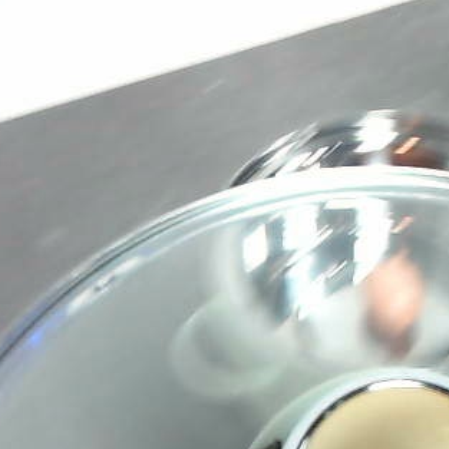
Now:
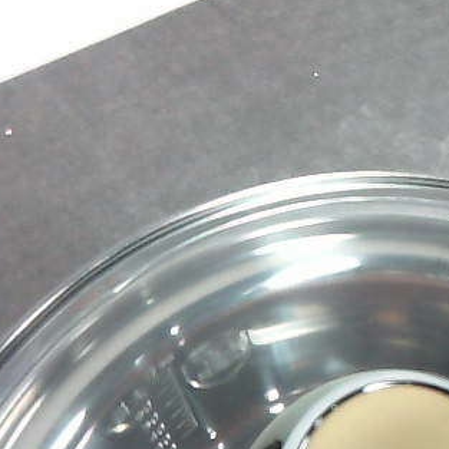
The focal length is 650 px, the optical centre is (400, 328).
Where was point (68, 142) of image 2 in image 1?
[262, 87]
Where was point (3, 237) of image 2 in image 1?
[222, 132]
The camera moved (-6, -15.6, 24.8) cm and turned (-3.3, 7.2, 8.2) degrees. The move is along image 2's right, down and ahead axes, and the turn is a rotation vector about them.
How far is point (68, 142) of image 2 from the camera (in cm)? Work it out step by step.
Same point in image 1: (262, 87)
Lens distortion: small
With the camera's turn undone = (262, 87) rotated by (3.3, -7.2, -8.2) degrees = (131, 63)
Parallax in y = 63 - 142 = -79 px
Pixels from centre = 63 - 328 = -265 px
Depth = (focal length * move down - pixels from centre * move ahead) / parallax = (650 * (-15.6) - (-265) * 24.8) / (-79) = (-10140 - (-6572)) / (-79) = -3568 / (-79) = 45.2 cm
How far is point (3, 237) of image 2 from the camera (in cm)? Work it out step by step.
Same point in image 1: (222, 132)
Lens distortion: small
With the camera's turn undone = (222, 132) rotated by (3.3, -7.2, -8.2) degrees = (95, 116)
Parallax in y = 116 - 237 = -121 px
Pixels from centre = 116 - 328 = -212 px
Depth = (focal length * move down - pixels from centre * move ahead) / parallax = (650 * (-15.6) - (-212) * 24.8) / (-121) = (-10140 - (-5257.6)) / (-121) = -4882.4 / (-121) = 40.4 cm
